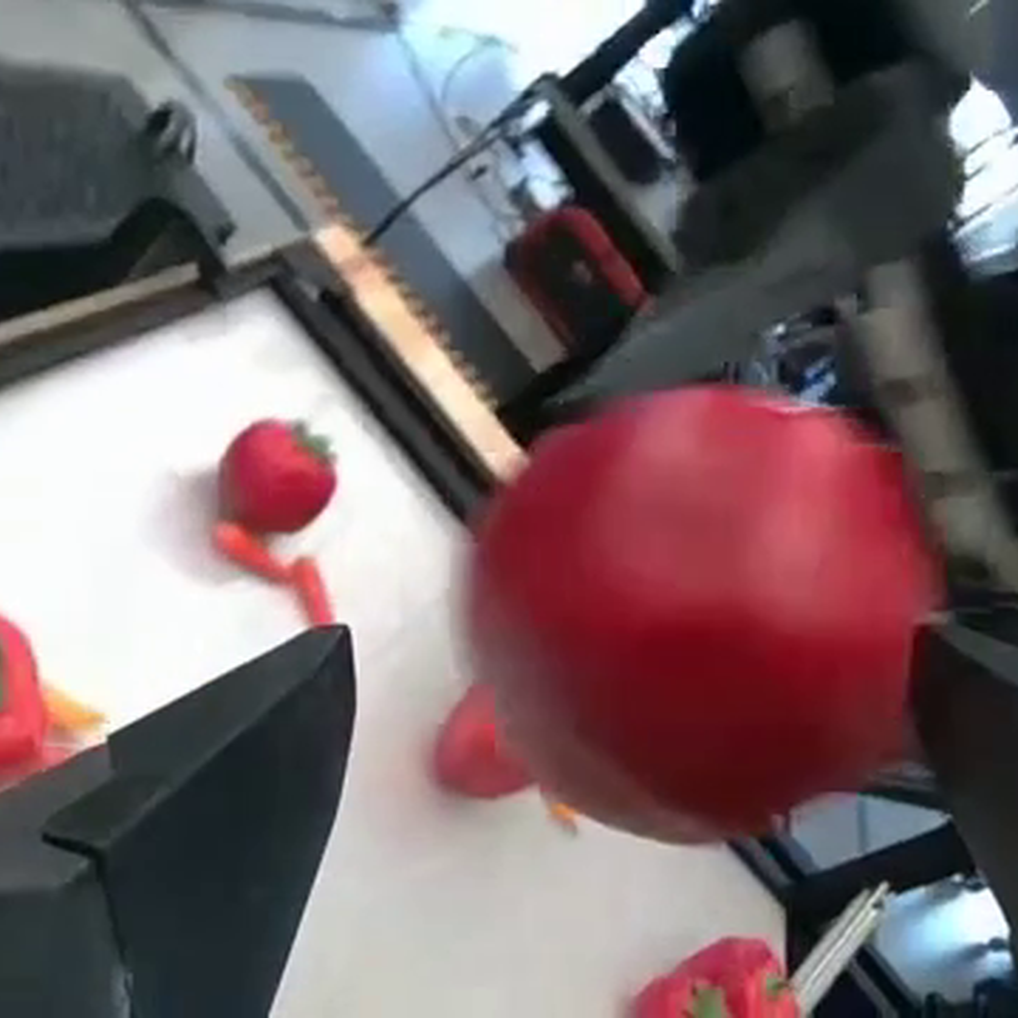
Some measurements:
Query: In photo terms, if a rope tied to the red tomato at column 699, row 598 is pulled rightwards, does the red tomato at column 699, row 598 move away from the centre or toward the centre?
Result: away from the centre
Query: Is the strip of image to the left of the red tomato at column 699, row 598 narrower than the strip to its right?
Result: no
